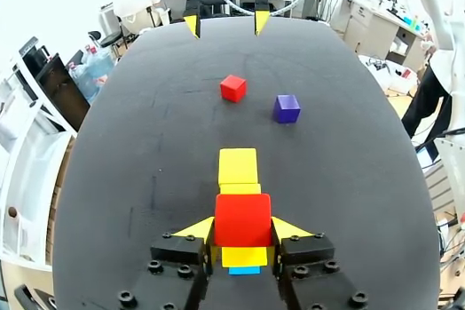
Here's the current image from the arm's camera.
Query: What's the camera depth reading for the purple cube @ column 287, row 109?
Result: 10.3 inches
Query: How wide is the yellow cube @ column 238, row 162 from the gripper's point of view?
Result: 1.2 inches
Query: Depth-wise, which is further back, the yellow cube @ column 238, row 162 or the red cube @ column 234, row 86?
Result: the red cube
